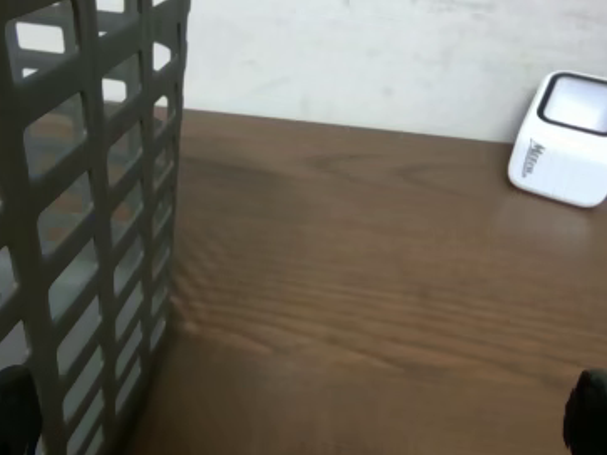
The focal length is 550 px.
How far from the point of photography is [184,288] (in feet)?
1.173

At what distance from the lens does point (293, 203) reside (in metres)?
0.456

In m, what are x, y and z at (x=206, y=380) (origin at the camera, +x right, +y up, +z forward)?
(-0.053, -0.084, 0.300)

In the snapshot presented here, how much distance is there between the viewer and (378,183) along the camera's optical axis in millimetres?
498

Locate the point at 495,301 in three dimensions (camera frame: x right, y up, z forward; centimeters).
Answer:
(13.1, -5.1, 37.4)

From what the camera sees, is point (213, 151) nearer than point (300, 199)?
No

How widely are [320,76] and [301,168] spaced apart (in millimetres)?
123

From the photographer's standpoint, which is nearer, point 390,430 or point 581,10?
point 390,430

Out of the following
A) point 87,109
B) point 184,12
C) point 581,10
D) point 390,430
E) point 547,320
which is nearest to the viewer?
point 87,109

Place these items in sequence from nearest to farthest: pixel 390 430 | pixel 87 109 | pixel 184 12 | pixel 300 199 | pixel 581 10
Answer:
pixel 87 109 < pixel 184 12 < pixel 390 430 < pixel 300 199 < pixel 581 10

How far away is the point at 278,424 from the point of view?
28.2 centimetres

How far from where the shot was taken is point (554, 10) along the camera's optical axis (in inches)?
20.34

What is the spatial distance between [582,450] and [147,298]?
19.0 cm

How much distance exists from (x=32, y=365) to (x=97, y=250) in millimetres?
39

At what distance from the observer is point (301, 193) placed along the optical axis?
1.551 ft

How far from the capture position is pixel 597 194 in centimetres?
47.0

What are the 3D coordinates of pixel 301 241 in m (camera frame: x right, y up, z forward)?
(-0.002, -0.010, 0.413)

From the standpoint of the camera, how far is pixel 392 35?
54.1 cm

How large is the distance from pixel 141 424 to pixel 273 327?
9.6cm

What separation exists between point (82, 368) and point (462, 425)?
20.0 centimetres

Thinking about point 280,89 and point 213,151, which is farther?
point 280,89

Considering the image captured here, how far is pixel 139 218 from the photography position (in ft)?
0.665

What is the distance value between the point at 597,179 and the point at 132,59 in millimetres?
420
